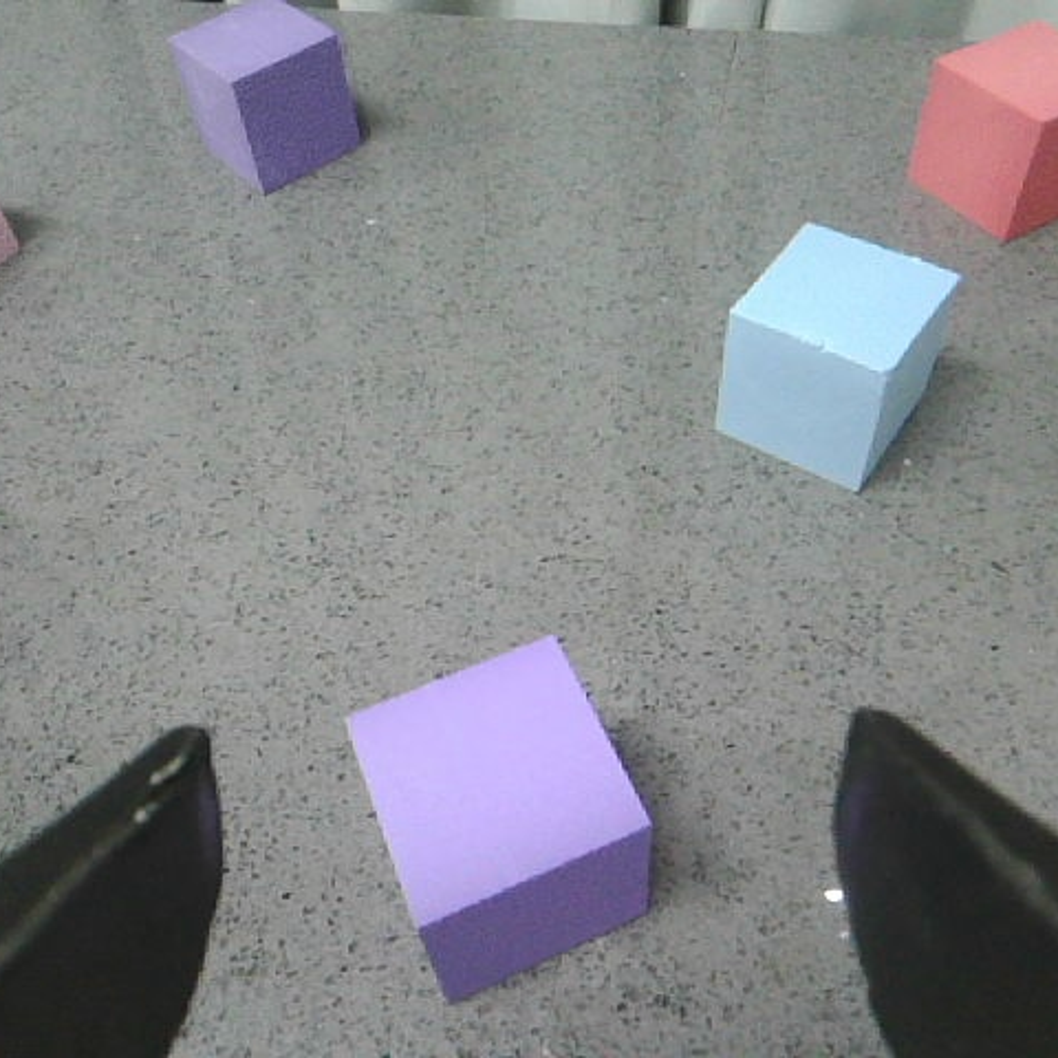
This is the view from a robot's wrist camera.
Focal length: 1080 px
Looking at the picture, what's the actual width of the light purple cube in millimeters?
About 61 mm.
For this image, determine the depth of the light purple cube. Use millimeters.
About 267 mm.
